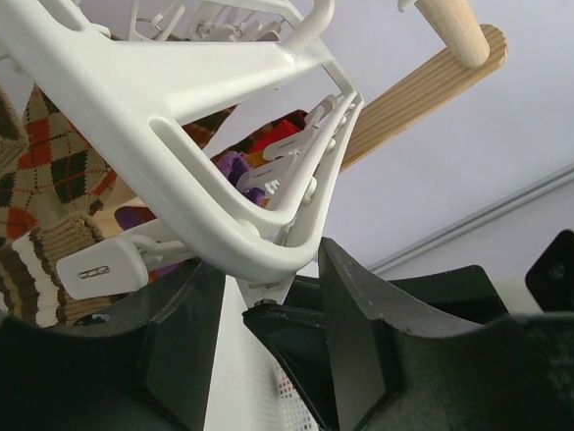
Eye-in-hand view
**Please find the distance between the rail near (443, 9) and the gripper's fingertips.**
roughly 202 mm

